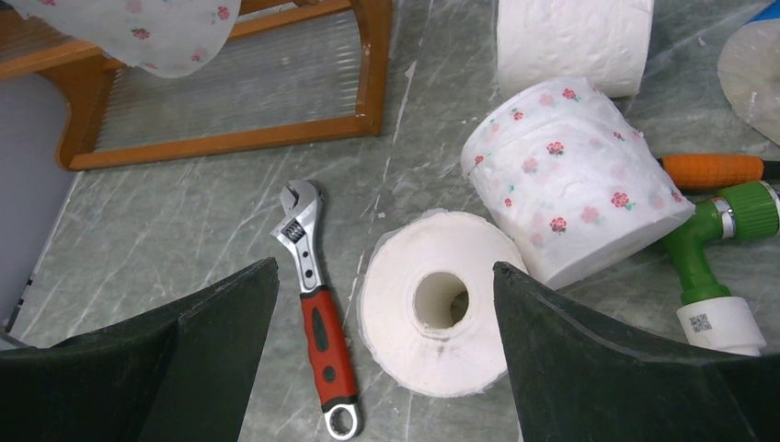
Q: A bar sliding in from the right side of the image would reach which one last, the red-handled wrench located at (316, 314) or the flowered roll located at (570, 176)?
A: The red-handled wrench
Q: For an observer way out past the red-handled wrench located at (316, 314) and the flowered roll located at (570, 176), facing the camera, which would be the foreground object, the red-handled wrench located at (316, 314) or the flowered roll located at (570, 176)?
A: The red-handled wrench
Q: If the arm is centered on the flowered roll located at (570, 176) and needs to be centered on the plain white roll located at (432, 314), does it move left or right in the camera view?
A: Left
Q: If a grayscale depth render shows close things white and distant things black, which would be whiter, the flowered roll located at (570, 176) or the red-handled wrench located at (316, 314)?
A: The flowered roll
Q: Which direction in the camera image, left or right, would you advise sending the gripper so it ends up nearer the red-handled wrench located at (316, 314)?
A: Left
